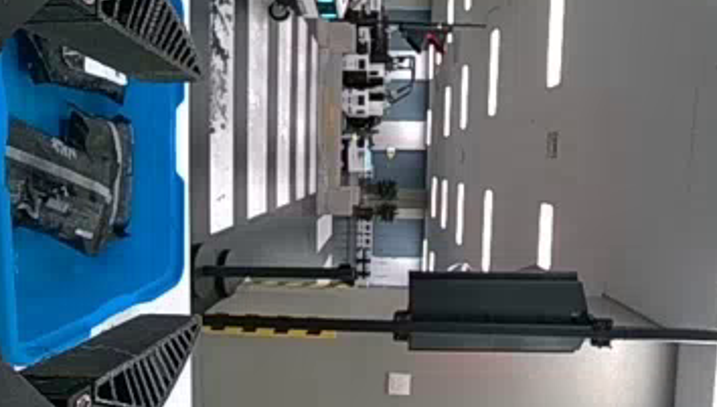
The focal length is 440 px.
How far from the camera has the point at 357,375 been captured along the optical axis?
255.4 centimetres

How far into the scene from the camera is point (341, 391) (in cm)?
257.1

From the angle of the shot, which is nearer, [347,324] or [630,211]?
[347,324]

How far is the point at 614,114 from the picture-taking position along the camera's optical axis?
10.480 feet

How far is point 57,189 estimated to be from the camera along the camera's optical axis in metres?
0.341

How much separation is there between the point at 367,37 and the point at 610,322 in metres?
8.625

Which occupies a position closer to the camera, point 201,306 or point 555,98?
point 201,306

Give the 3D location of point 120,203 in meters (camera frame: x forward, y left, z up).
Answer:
(0.421, 0.230, 0.000)

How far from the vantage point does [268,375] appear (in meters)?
2.591

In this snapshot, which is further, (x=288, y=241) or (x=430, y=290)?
(x=288, y=241)

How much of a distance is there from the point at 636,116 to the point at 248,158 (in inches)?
108.90

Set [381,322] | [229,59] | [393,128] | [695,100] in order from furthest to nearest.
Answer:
[393,128] → [229,59] → [695,100] → [381,322]

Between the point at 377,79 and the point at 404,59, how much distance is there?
2.794ft

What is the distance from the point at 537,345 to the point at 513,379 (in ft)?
2.553

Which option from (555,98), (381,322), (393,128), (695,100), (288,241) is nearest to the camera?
(381,322)

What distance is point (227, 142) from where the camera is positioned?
2.955 meters

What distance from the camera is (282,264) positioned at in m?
4.702

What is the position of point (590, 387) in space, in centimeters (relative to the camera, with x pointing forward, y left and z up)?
(247.0, -131.1, -104.5)

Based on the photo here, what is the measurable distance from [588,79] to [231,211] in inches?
120.21

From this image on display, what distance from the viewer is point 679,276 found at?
244.2cm

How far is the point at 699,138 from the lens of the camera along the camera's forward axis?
91.31 inches

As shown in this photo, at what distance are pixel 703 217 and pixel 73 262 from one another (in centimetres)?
278.4

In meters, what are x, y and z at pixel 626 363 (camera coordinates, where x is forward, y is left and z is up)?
(2.441, -1.502, -0.898)
